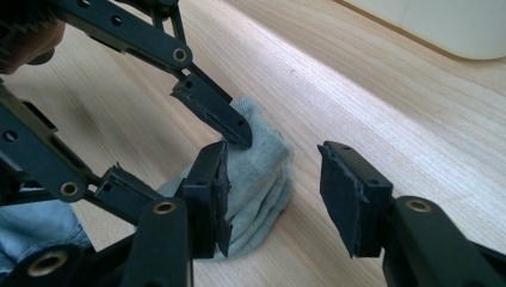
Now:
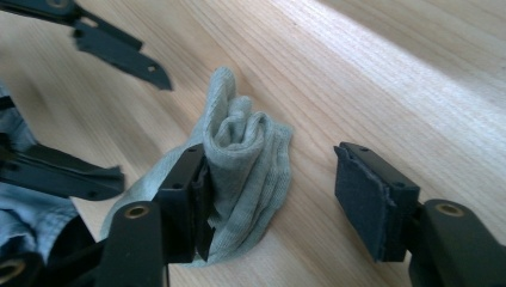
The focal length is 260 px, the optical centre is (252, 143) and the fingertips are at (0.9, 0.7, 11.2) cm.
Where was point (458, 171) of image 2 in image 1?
[417, 181]
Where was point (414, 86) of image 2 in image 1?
[382, 119]
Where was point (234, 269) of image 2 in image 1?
[237, 267]
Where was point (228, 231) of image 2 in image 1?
[240, 224]
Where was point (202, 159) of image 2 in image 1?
[220, 157]
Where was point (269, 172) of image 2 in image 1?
[279, 176]
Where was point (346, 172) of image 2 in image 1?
[328, 170]
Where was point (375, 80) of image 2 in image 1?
[354, 114]
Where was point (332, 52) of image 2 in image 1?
[321, 92]
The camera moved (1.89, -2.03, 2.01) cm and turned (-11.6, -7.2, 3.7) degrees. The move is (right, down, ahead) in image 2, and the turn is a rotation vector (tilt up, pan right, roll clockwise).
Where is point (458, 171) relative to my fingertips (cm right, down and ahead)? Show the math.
In image 1: (417, 181)
Lens distortion: small
With the camera's turn undone = (417, 181) rotated by (11.6, 7.2, -3.7) degrees = (467, 116)
Disparity in y = 116 - 171 = -55 px
Pixels from centre = 116 - 143 = -27 px
Depth = (focal length × move down - pixels from centre × move ahead) / disparity = (260 × (-2.03) - (-27) × 2.01) / (-55) = (-527.8 - (-54.27)) / (-55) = -473.53 / (-55) = 8.6 cm
Right of the camera = (x - centre x) × depth / focal length = (458 - 252) × 8.6 / 260 = 6.8 cm
Down from the camera = (y - centre y) × depth / focal length = (171 - 143) × 8.6 / 260 = 0.9 cm
Offset = (right, down, depth) - fingertips = (6.8, 0.9, 8.6) - (0.9, 0.7, 11.2) = (5.9, 0.2, -2.6) cm
Would the fingertips close on that exact spot? no
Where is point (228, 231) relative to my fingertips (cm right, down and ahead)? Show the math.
In image 1: (240, 224)
Lens distortion: small
With the camera's turn undone = (240, 224) rotated by (11.6, 7.2, -3.7) degrees = (276, 169)
Disparity in y = 169 - 231 = -62 px
Pixels from centre = 169 - 143 = 26 px
Depth = (focal length × move down - pixels from centre × move ahead) / disparity = (260 × (-2.03) - 26 × 2.01) / (-62) = (-527.8 - 52.26) / (-62) = -580.06 / (-62) = 9.4 cm
Right of the camera = (x - centre x) × depth / focal length = (228 - 252) × 9.4 / 260 = -0.9 cm
Down from the camera = (y - centre y) × depth / focal length = (231 - 143) × 9.4 / 260 = 3.2 cm
Offset = (right, down, depth) - fingertips = (-0.9, 3.2, 9.4) - (0.9, 0.7, 11.2) = (-1.8, 2.5, -1.8) cm
Would the fingertips close on that exact spot? no
